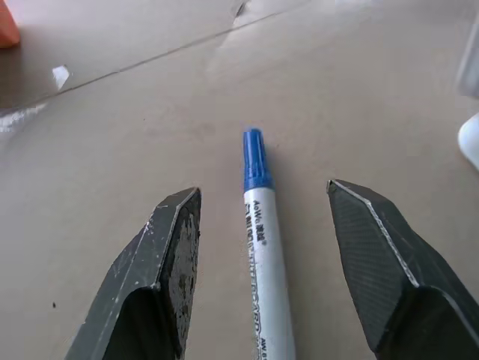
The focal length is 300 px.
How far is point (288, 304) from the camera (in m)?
0.110
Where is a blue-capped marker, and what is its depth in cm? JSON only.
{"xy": [272, 316], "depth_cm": 10.4}
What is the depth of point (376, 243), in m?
0.068
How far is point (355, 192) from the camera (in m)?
0.084
